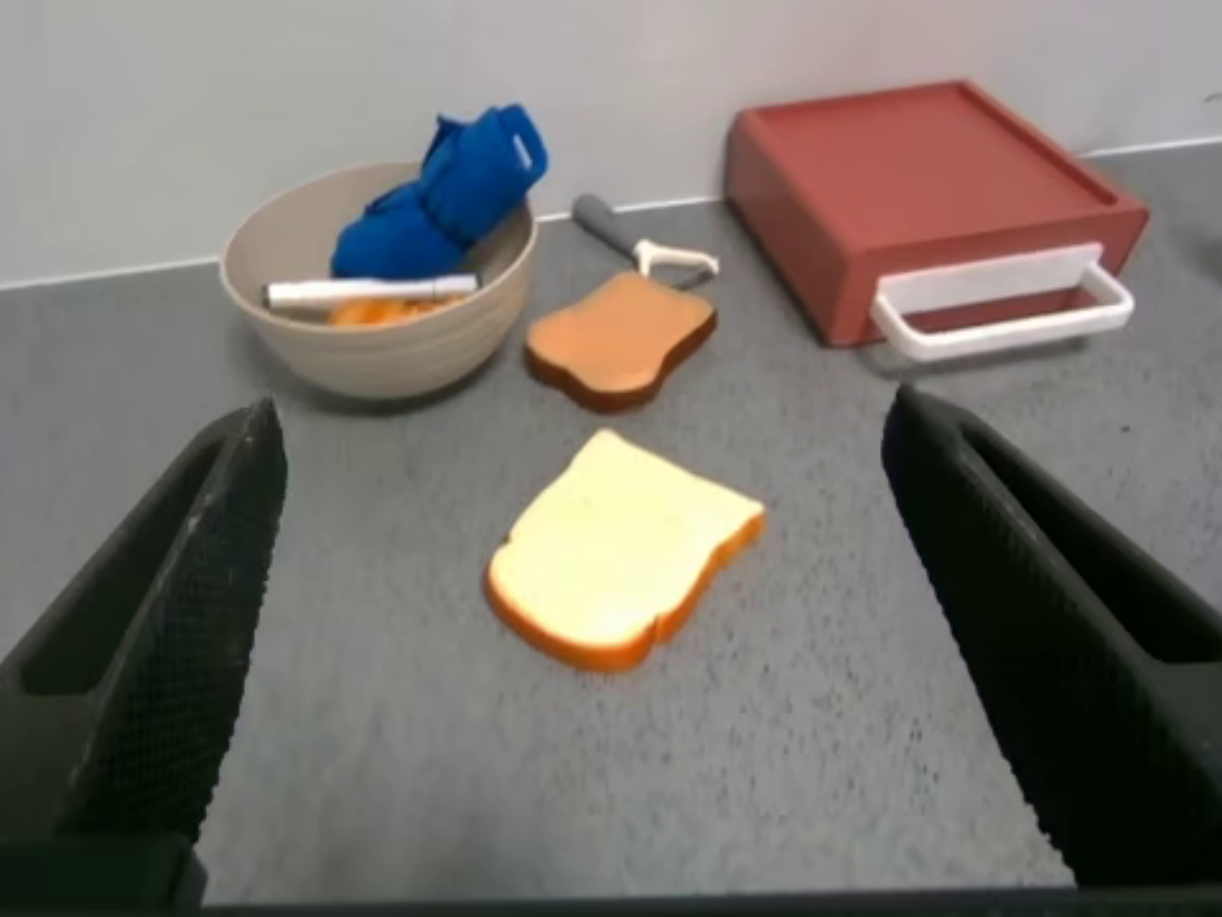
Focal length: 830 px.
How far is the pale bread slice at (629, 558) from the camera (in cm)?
45.2
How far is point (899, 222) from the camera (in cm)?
52.7
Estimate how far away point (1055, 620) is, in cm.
8.4
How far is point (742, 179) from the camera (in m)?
0.653
